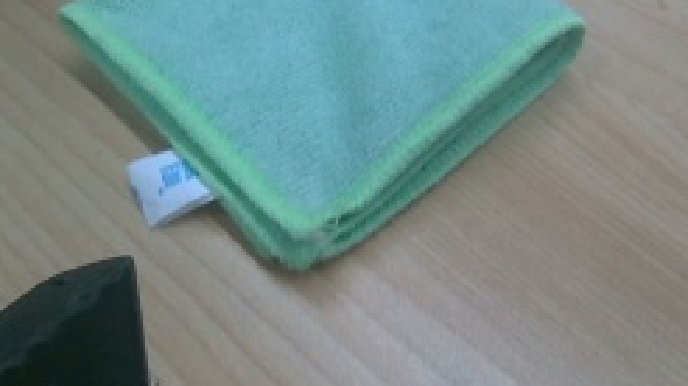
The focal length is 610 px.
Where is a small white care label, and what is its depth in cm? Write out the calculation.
Position in the image: (172, 191)
Opposite edges: (139, 197), (195, 171)
Apparent span = sqrt((195 - 139)^2 + (197 - 171)^2) = 62 px
Physical span: about 1.8 cm
Depth = focal length * physical span / apparent span = 610 * 1.8 / 62 = 17.7 cm
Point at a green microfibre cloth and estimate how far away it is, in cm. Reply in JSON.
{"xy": [325, 46], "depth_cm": 18.3}
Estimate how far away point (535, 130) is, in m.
0.19
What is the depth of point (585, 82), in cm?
20.4
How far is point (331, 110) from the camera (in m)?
0.17
